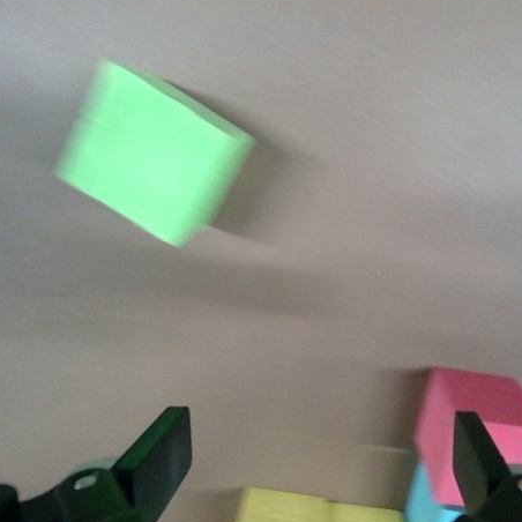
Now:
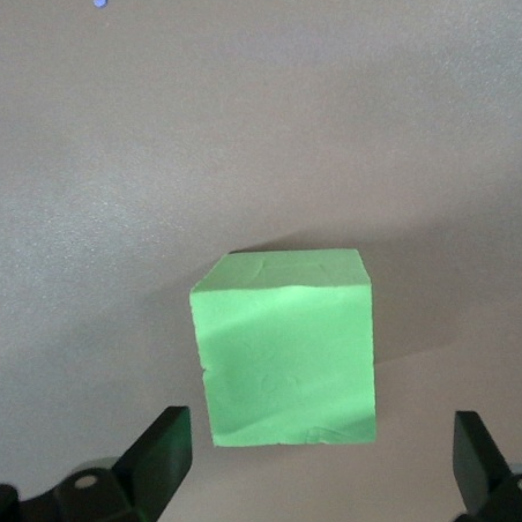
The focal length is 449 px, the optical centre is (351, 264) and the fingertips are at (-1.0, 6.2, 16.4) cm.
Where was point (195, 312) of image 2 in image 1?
[110, 75]
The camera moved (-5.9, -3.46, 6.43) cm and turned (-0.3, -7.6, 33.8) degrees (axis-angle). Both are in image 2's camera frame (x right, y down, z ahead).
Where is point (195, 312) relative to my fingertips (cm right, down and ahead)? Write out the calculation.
In image 1: (110, 75)
Lens distortion: small
With the camera's turn undone = (110, 75) rotated by (0.3, 7.6, -33.8) degrees = (120, 224)
Parallax in y = 224 - 312 = -88 px
Pixels from centre = 224 - 264 = -40 px
Depth = (focal length · move down - pixels from centre · move ahead) / parallax = (449 · (-3.46) - (-40) · 6.43) / (-88) = (-1553.54 - (-257.2)) / (-88) = -1296.34 / (-88) = 14.7 cm
Right of the camera = (x - centre x) · depth / focal length = (195 - 351) · 14.7 / 449 = -5.1 cm
Down from the camera = (y - centre y) · depth / focal length = (312 - 264) · 14.7 / 449 = 1.6 cm
Offset = (right, down, depth) - fingertips = (-5.1, 1.6, 14.7) - (-1.0, 6.2, 16.4) = (-4.1, -4.6, -1.7) cm
Would the fingertips close on that exact spot? no
